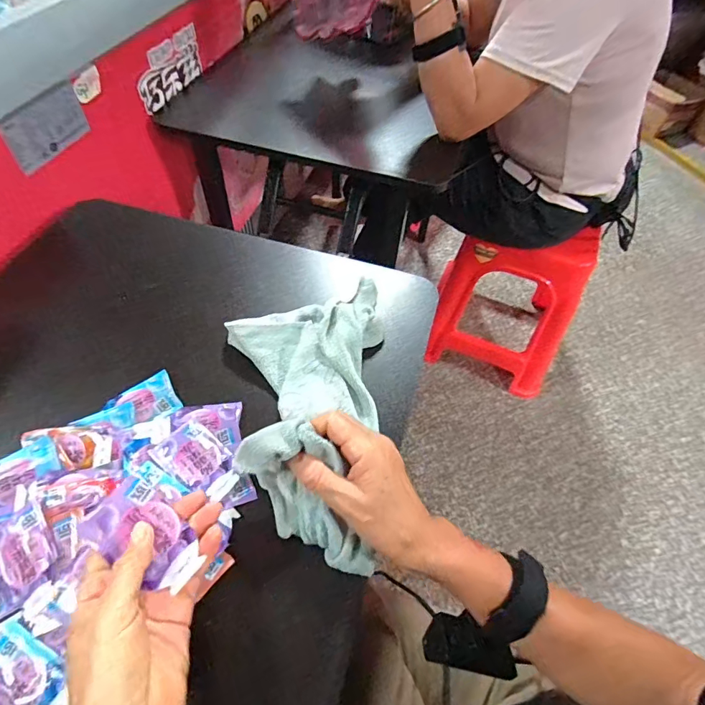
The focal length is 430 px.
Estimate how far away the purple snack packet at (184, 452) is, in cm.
38.0
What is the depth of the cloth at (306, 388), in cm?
38.2
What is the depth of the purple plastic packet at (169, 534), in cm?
29.2
